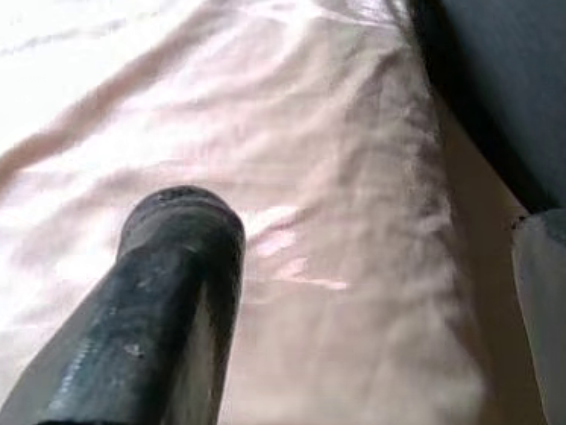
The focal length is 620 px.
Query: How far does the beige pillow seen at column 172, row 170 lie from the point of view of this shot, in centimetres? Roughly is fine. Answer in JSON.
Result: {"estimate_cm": 33}
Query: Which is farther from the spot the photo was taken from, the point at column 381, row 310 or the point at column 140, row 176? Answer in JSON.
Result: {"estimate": "point at column 140, row 176"}
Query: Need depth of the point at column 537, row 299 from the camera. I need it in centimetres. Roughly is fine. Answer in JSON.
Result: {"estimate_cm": 9}
